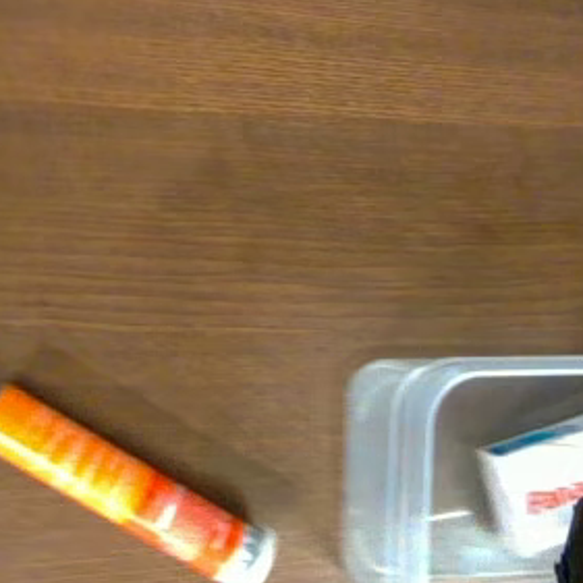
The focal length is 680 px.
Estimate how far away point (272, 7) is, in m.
0.331
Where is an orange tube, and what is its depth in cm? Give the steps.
Position in the image: (23, 432)
Opposite edges: (108, 519), (143, 462)
Apparent size = sqrt((143 - 108)^2 + (519 - 462)^2) = 67 px
Physical size: about 2.8 cm
Distance = focal length * physical size / apparent size = 680 * 2.8 / 67 = 28.4 cm
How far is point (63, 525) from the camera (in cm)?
31.0
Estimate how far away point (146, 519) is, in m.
0.289
